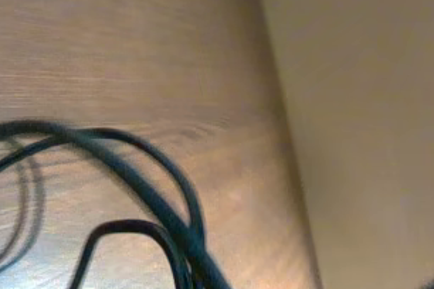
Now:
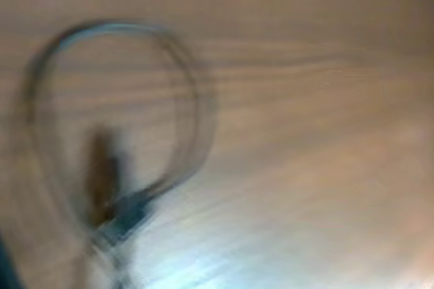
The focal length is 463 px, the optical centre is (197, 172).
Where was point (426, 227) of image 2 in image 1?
[255, 275]
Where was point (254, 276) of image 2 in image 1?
out of view
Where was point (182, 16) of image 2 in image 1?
[22, 105]
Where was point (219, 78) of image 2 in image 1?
[59, 161]
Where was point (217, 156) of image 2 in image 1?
[58, 233]
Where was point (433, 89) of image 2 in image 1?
[257, 153]
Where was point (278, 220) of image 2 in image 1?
[118, 286]
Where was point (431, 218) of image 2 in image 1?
[260, 267]
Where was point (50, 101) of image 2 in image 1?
out of view
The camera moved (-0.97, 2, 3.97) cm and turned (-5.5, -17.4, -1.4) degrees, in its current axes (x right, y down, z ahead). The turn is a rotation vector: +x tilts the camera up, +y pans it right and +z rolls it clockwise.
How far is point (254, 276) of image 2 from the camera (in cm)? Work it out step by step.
Match in image 1: out of view, so can't triangulate
Depth by eye ≈ 31.2 cm
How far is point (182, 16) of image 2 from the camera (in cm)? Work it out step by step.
Match in image 1: (22, 105)
Lens distortion: small
Corrected for the turn = (22, 105) rotated by (5.5, 17.4, 1.4) degrees = (171, 62)
Parallax in y = 62 − 16 = 46 px
Pixels from centre = 62 − 172 = -110 px
Depth = (focal length × move down − pixels from centre × move ahead) / parallax = (463 × 2 − (-110) × 3.97) / 46 = (926 − (-436.7)) / 46 = 1362.7 / 46 = 29.6 cm
